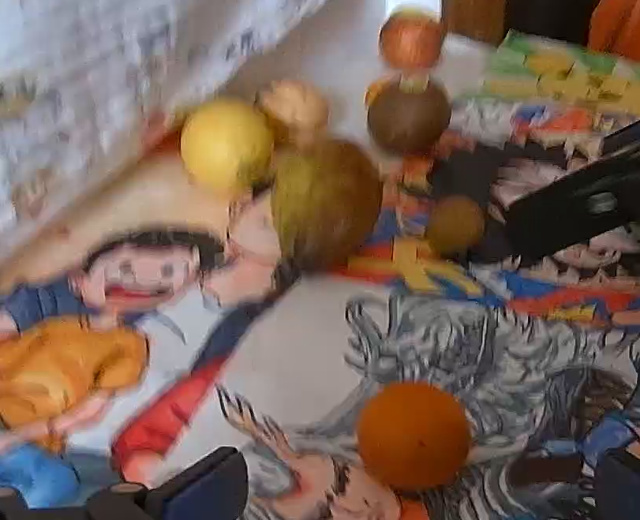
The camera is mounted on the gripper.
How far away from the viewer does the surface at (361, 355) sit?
8 inches
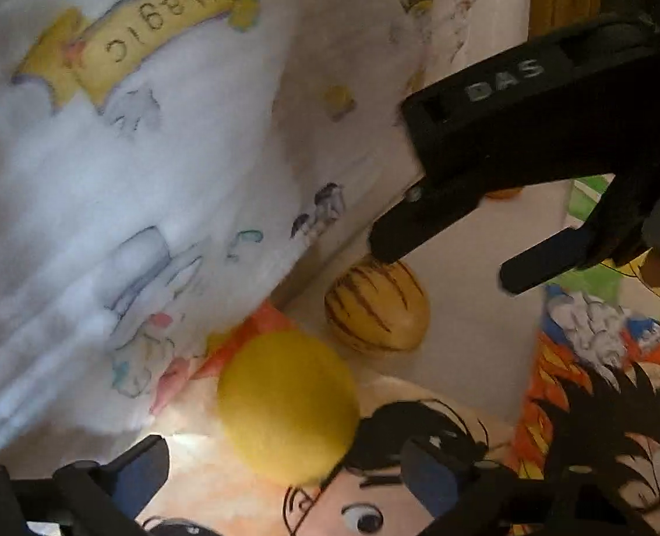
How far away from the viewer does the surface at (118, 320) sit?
4 inches
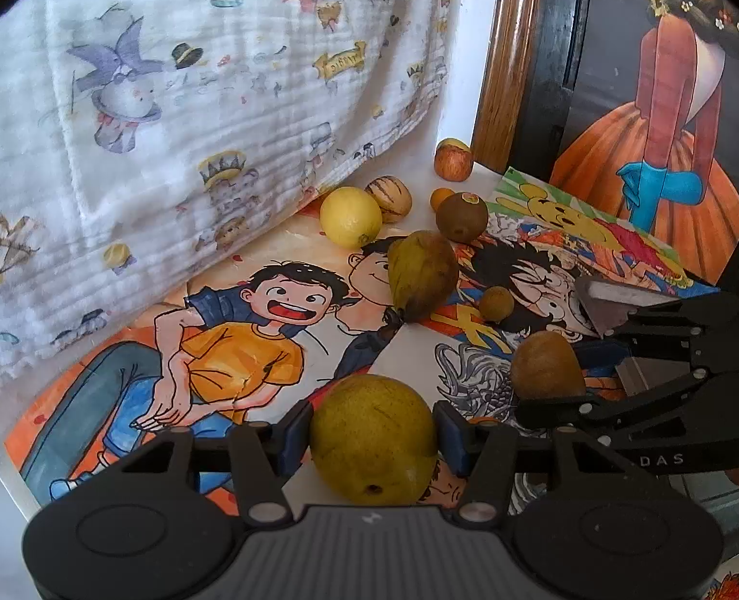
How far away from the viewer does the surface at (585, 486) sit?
2 inches
